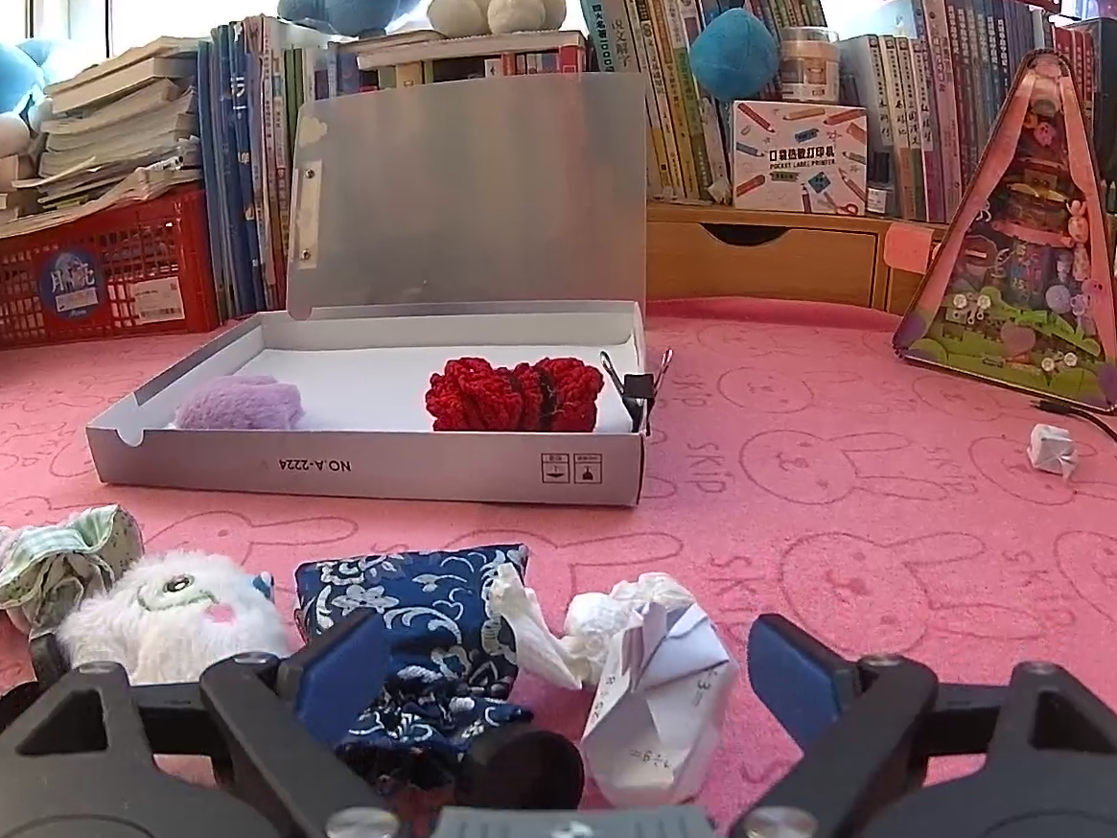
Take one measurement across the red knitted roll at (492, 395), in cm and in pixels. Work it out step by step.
Physical span ≈ 8.3 cm
Edges: (426, 395), (597, 395)
Span in the image = 597 - 426 = 171 px
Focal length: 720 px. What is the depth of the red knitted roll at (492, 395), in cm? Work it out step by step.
Depth = focal length · physical span / span in the image = 720 · 8.3 / 171 = 34.9 cm
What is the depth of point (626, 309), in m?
0.502
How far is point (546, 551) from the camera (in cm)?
29.1
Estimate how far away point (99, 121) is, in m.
0.535
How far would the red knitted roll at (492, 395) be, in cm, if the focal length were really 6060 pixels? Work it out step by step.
Depth = focal length · physical span / span in the image = 6060 · 8.3 / 171 = 294.1 cm
